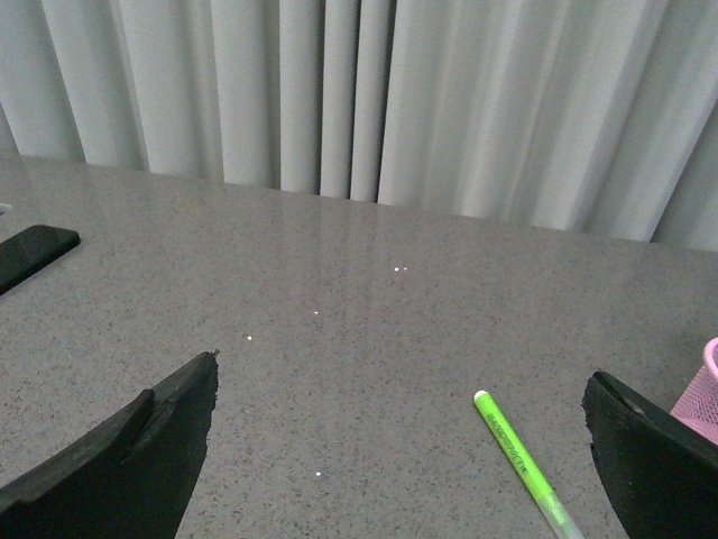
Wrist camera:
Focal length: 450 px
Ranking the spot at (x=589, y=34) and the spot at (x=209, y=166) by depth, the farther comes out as the spot at (x=209, y=166).
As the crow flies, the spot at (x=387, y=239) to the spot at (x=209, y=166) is 14.9 inches.
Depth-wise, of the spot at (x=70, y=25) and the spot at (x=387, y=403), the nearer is the spot at (x=387, y=403).
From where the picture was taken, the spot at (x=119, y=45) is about 27.5 inches away.
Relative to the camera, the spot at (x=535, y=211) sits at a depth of 27.8 inches.
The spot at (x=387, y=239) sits 24.6 inches from the camera.
